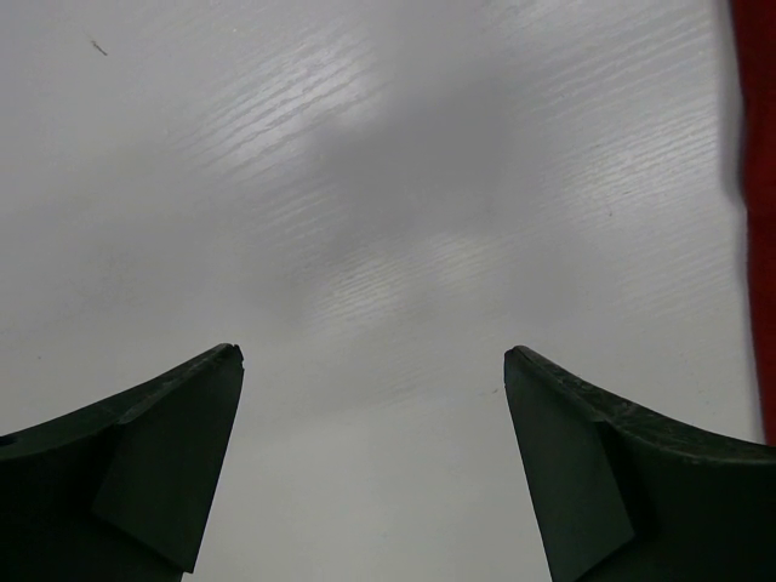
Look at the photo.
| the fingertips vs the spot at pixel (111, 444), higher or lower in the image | higher |
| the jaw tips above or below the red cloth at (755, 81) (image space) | below |
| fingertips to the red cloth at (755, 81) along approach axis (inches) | 3.5 |
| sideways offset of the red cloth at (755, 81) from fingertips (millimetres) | 141 right |
